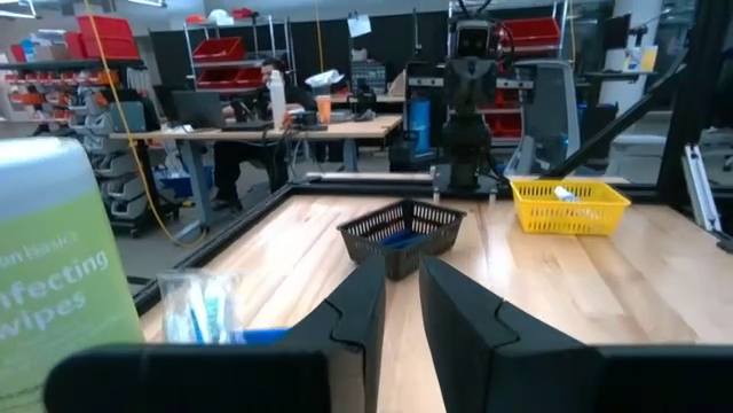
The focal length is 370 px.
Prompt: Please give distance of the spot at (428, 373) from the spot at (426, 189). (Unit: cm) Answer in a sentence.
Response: The actual distance between the spot at (428, 373) and the spot at (426, 189) is close to 47.9 centimetres.

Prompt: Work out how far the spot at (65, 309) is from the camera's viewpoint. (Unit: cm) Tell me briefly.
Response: The spot at (65, 309) is at a depth of 22.4 centimetres.

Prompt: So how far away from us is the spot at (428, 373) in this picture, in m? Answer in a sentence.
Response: From the lens, the spot at (428, 373) is about 0.319 metres away.

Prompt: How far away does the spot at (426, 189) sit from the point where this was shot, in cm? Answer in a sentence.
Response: In camera coordinates, the spot at (426, 189) has a depth of 75.8 centimetres.

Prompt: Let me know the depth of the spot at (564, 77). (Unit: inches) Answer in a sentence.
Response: Looking through the camera, the spot at (564, 77) is about 66.1 inches away.

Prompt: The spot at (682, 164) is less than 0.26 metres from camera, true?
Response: no

